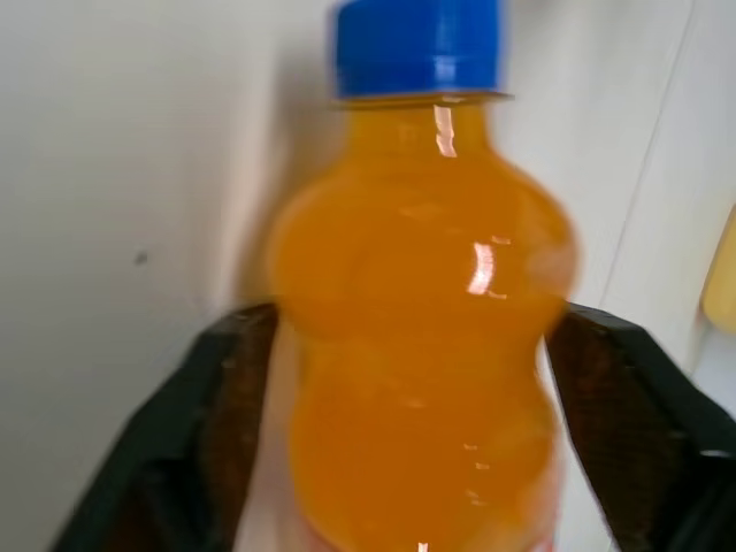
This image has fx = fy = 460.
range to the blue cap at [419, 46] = 7 cm.
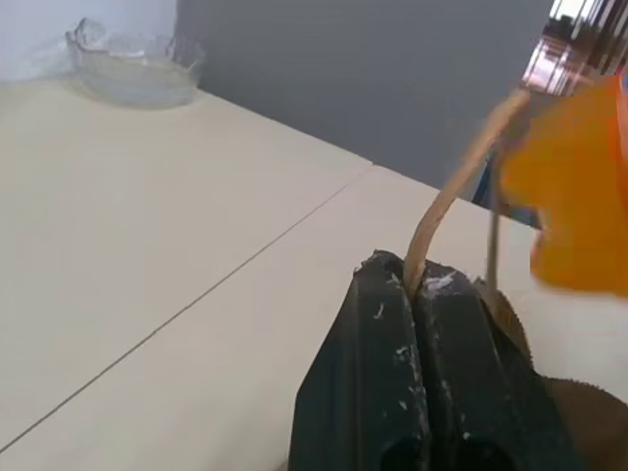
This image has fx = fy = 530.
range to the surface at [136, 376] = 31 cm.
